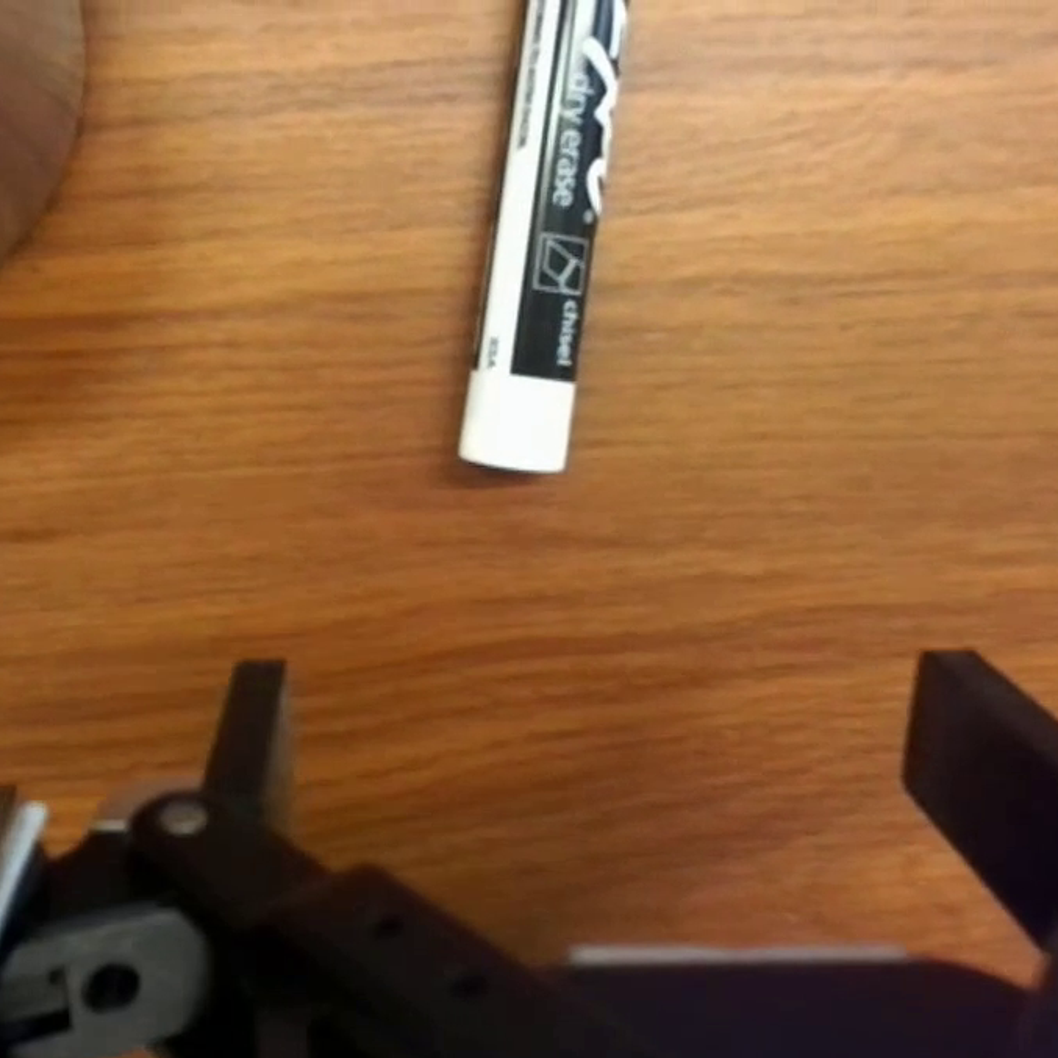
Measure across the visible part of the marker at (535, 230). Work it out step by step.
Actual size ≈ 1.7 cm
Endpoints: (495, 225), (594, 239)
Size in pixels = √((594 - 495)² + (239 - 225)²) = 100 px
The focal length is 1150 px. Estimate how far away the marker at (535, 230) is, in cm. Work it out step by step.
Distance = focal length · actual size / size in pixels = 1150 · 1.7 / 100 = 19.6 cm
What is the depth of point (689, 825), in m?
0.23
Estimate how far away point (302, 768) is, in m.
0.23
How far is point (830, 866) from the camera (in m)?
0.23
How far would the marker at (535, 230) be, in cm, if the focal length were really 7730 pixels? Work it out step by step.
Distance = focal length · actual size / size in pixels = 7730 · 1.7 / 100 = 131.4 cm
